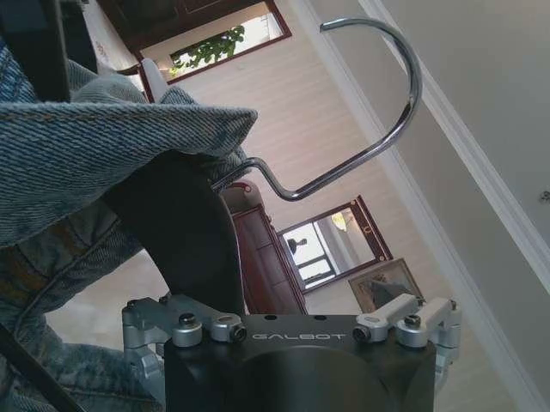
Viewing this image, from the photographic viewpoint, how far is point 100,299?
50.9 cm
